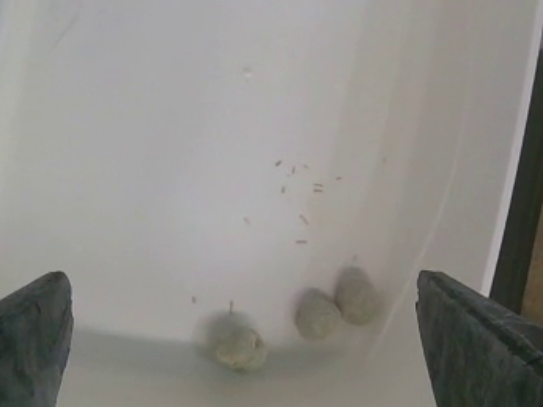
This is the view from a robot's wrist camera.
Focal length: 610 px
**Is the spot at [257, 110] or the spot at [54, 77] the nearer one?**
The nearer one is the spot at [54, 77].

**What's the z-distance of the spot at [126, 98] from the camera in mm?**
That's 365 mm.

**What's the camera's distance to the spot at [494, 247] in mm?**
The depth is 406 mm.

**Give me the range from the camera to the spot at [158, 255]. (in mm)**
Approximately 381 mm.

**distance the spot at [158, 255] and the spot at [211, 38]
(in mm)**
About 142 mm, straight-line.

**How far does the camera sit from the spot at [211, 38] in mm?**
It's 391 mm away.

